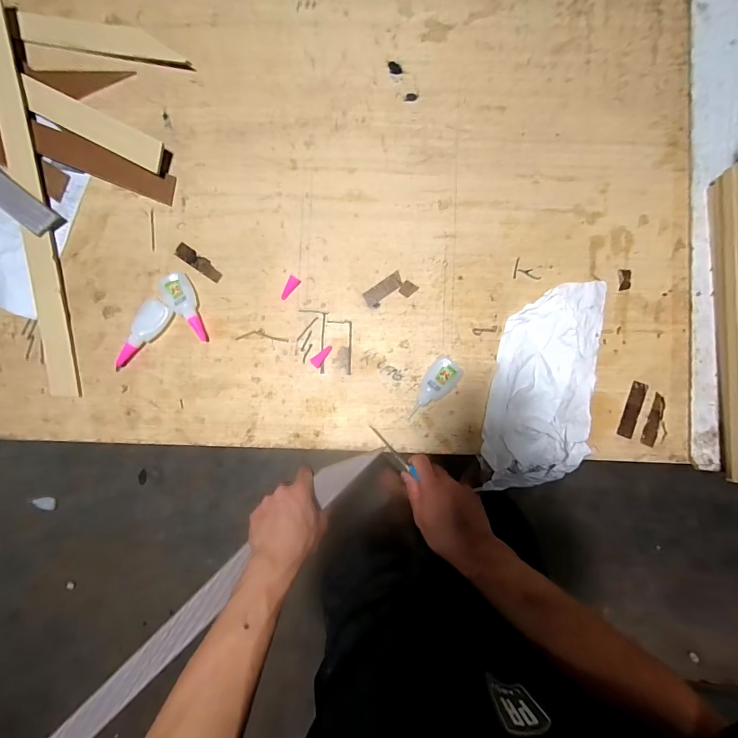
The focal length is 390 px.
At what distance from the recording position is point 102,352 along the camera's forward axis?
536mm

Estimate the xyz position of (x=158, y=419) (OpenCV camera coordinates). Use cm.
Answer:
(-29.2, 6.9, 53.4)

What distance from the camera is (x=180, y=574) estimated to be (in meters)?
1.34

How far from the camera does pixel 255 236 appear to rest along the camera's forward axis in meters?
0.54

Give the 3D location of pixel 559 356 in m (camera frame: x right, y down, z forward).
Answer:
(0.253, -0.017, 0.511)

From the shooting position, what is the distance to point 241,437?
20.78 inches

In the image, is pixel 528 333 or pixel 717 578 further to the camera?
pixel 717 578

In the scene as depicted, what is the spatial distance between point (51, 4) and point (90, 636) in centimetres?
172.4

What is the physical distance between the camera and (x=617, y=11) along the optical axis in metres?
0.53

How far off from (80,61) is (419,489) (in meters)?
0.76

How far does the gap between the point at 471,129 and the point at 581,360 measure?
350 millimetres

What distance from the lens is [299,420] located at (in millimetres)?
529

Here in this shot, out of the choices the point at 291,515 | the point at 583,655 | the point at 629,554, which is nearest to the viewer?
the point at 583,655

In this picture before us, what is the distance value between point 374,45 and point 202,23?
0.24m

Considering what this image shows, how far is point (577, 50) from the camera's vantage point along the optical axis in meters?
0.53

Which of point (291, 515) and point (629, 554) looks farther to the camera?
point (629, 554)

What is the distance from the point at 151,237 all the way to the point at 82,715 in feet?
2.04

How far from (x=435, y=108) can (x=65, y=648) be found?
6.351 feet

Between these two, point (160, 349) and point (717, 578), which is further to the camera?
point (717, 578)

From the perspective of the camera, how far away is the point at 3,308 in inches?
21.18

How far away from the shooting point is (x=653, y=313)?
1.719 ft

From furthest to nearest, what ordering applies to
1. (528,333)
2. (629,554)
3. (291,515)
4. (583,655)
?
1. (629,554)
2. (528,333)
3. (291,515)
4. (583,655)

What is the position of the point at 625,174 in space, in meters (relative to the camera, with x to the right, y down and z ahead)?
(0.350, -0.265, 0.527)
